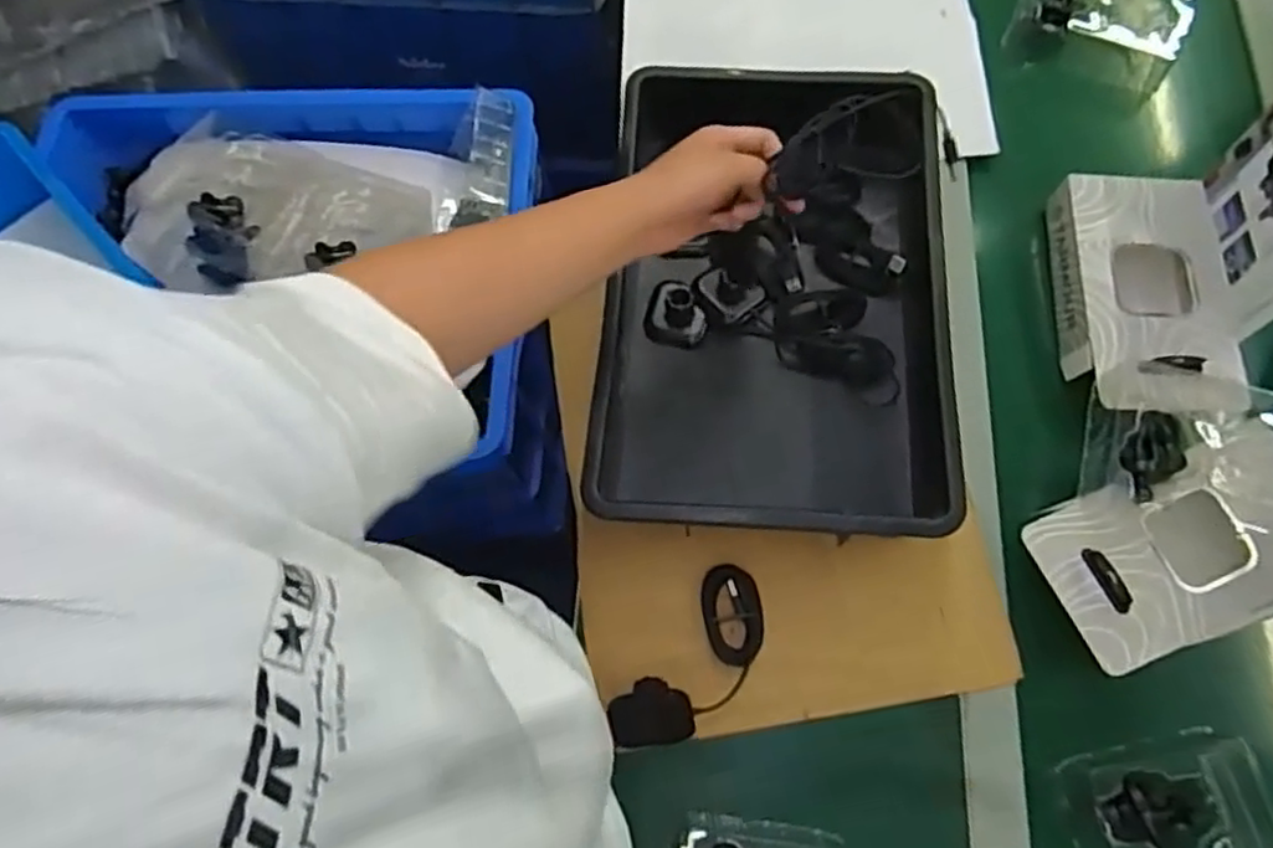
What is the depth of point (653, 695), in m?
0.59
